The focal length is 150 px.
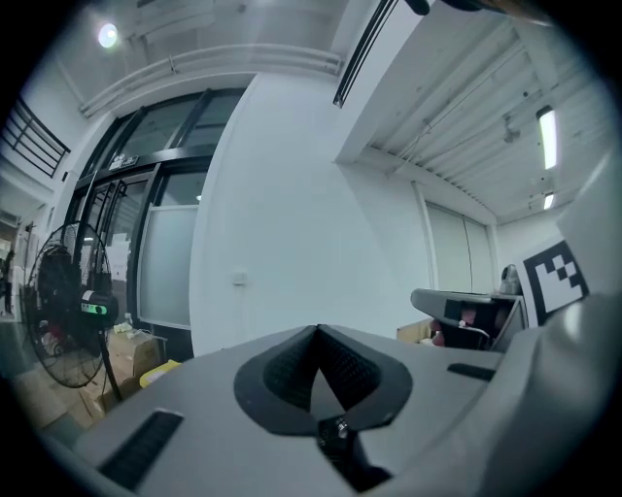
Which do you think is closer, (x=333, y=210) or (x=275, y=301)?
(x=275, y=301)

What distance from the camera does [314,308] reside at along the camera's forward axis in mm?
1038

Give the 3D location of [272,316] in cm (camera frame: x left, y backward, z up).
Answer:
(28.6, -96.0, -46.4)

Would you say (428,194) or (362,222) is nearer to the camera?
(362,222)

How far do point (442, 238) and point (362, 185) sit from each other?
1626mm

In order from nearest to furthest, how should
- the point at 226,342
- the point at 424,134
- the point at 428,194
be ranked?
the point at 226,342 < the point at 424,134 < the point at 428,194

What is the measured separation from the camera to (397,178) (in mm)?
1525

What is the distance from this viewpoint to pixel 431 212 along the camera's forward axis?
1847mm

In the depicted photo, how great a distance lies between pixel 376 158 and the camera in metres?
1.362

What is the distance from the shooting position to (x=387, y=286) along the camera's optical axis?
1.218 metres

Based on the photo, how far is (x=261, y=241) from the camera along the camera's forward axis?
3.392 feet

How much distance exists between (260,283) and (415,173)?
2143mm

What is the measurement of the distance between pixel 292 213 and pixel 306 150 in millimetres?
711

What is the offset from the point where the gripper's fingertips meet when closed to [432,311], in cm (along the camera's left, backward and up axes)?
(-11.8, -1.3, -1.0)

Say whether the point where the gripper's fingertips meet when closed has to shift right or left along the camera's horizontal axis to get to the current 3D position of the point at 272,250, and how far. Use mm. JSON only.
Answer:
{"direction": "left", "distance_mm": 304}

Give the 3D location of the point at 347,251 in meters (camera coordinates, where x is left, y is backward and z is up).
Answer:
(-0.279, -1.178, -0.006)

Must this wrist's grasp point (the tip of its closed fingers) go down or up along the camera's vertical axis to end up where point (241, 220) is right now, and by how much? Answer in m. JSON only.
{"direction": "up", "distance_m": 0.282}

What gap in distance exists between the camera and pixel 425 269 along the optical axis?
1386 mm

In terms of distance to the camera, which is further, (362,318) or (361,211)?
(361,211)

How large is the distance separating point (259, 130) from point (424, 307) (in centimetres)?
181.6

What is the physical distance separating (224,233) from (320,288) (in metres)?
0.827

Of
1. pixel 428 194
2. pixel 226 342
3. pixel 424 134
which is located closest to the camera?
pixel 226 342

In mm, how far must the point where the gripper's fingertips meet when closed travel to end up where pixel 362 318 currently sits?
1186

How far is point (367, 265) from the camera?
1204 millimetres

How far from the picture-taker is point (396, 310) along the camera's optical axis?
1.203 metres

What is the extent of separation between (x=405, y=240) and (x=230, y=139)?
6.687ft

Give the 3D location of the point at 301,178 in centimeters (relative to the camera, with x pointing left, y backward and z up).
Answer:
(10.1, -120.3, 64.3)
